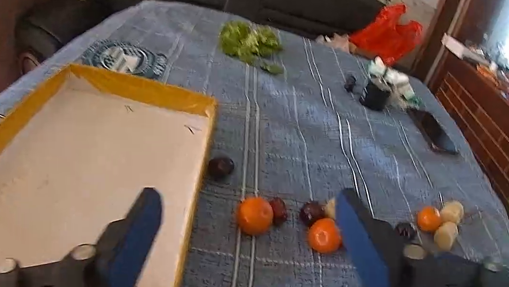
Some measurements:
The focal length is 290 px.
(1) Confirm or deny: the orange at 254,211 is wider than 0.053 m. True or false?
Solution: False
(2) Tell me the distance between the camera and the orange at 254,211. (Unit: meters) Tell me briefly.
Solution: Somewhere near 0.27 m.
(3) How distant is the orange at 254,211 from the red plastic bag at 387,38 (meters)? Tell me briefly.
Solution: About 1.26 m.
